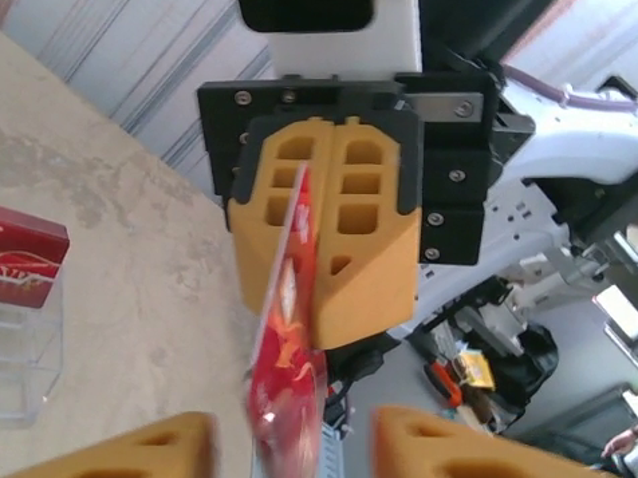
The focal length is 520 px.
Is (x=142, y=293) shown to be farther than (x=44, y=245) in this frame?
Yes

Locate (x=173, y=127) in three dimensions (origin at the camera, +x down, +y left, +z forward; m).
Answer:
(-0.162, 0.212, 0.749)

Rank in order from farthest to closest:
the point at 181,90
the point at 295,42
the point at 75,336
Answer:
the point at 181,90 > the point at 75,336 > the point at 295,42

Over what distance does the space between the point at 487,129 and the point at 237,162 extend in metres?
0.09

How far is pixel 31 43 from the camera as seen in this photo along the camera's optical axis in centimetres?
67.1

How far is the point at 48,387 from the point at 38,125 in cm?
31.6

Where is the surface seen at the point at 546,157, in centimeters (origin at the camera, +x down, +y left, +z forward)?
(-5.6, -15.5, 36.8)

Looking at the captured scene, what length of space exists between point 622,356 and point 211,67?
316.1 cm

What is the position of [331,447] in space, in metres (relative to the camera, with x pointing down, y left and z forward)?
(0.238, -0.014, 0.595)

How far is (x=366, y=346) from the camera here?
0.54 metres

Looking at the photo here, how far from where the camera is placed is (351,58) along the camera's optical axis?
18.1 centimetres

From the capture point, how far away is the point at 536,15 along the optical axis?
0.787 feet

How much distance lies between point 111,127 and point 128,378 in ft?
1.20

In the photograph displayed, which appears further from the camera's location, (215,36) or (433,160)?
(215,36)

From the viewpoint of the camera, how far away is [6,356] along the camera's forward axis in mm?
360

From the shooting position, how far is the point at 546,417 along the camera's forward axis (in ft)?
10.75

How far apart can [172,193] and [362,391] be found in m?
0.38

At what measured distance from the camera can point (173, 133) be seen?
75.3cm

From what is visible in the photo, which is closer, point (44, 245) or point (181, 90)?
point (44, 245)

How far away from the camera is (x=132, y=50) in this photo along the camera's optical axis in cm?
68.8

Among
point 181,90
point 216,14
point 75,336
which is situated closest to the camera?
point 75,336

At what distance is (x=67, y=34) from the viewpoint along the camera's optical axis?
670 mm

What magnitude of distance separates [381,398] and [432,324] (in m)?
0.30
